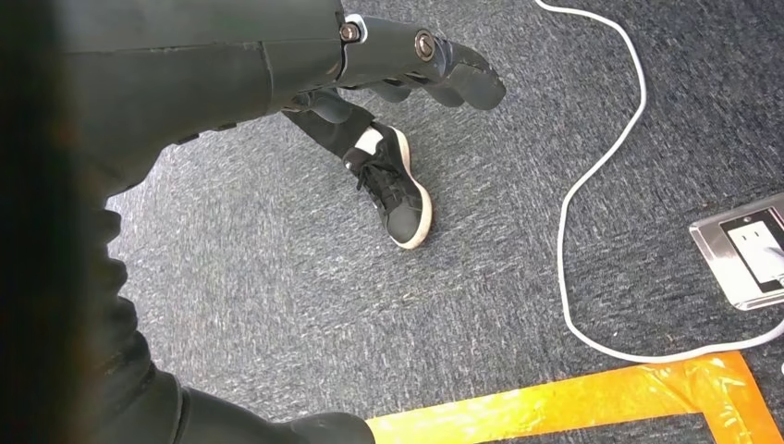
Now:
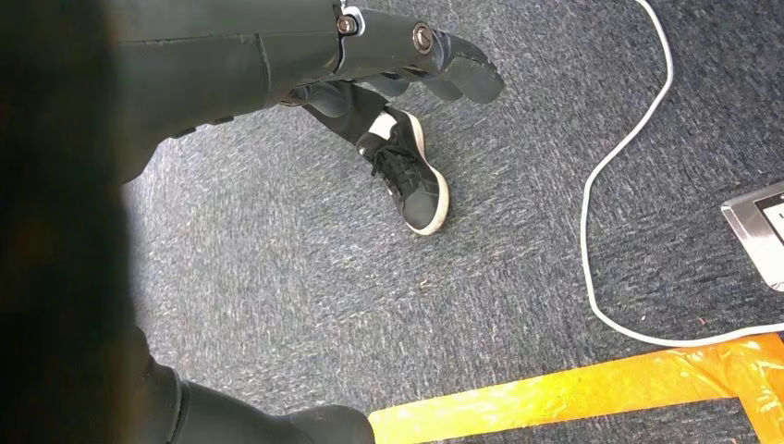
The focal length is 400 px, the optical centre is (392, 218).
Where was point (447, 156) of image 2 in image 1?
[432, 172]
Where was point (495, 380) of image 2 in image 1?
[473, 393]
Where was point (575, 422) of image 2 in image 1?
[549, 435]
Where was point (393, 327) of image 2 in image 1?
[376, 339]
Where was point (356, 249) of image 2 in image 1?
[342, 261]
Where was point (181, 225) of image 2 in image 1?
[171, 233]
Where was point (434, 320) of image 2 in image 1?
[415, 333]
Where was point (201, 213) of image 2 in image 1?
[190, 221]
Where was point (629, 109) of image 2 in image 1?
[605, 131]
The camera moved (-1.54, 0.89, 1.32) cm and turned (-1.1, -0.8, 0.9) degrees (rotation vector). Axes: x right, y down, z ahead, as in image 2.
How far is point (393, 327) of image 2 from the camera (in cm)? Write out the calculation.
Match in image 1: (376, 339)
Lens distortion: small
With the camera's turn undone = (376, 339) rotated by (1.1, 0.8, -0.9) degrees = (383, 331)
Disparity in x = 383 − 393 = -10 px
Pixels from centre = 383 − 392 = -9 px
Depth = (focal length × move right − pixels from centre × move ahead) / disparity = (400 × (-1.54) − (-9) × 1.32) / (-10) = (-616 − (-11.88)) / (-10) = -604.12 / (-10) = 60.4 cm
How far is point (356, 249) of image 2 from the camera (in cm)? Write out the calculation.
Match in image 1: (342, 261)
Lens distortion: small
With the camera's turn undone = (342, 261) rotated by (1.1, 0.8, -0.9) degrees = (348, 254)
Disparity in x = 348 − 356 = -8 px, too small to triangulate
Estimated depth ≈ 68.2 cm
